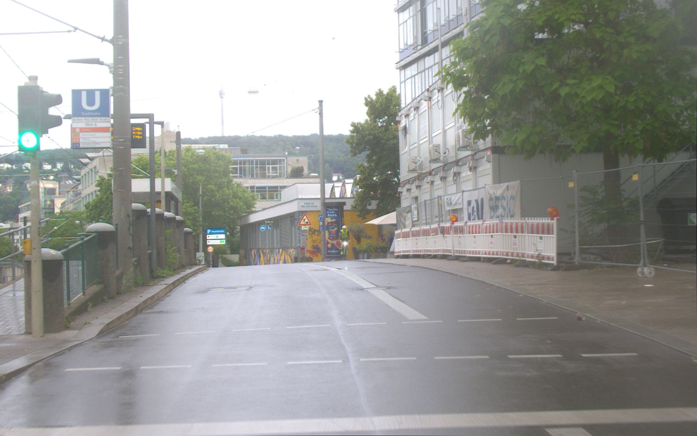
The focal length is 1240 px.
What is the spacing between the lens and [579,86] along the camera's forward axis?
84.5 feet

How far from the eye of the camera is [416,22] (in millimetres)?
74427

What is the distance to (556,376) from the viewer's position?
35.0ft

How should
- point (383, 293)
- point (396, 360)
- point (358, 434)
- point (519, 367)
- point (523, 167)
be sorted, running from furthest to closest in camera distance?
point (523, 167) → point (383, 293) → point (396, 360) → point (519, 367) → point (358, 434)

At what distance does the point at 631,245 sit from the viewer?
2747 cm

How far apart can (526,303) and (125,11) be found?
10017 millimetres

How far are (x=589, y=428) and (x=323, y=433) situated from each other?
178 centimetres

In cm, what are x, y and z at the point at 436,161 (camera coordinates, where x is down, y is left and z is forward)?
(-183, -319, 4389)

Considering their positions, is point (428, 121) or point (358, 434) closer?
point (358, 434)

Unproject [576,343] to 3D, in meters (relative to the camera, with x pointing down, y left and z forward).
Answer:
(1.34, -2.41, 12.98)

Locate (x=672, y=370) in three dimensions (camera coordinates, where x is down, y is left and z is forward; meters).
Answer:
(1.37, -2.85, 10.90)

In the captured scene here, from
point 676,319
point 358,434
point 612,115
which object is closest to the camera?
point 358,434

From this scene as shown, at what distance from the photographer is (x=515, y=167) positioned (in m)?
32.6

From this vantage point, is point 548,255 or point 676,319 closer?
point 676,319

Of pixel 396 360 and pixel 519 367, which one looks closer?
pixel 519 367

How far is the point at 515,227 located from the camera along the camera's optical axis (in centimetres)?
3016

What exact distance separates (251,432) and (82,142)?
626 inches

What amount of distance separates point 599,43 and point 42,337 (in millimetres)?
18585

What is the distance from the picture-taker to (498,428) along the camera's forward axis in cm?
845

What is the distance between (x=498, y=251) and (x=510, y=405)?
22923 millimetres

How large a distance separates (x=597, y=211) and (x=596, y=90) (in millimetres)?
3609

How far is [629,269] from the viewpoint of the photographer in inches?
1005

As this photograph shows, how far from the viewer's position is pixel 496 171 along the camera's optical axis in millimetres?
33484
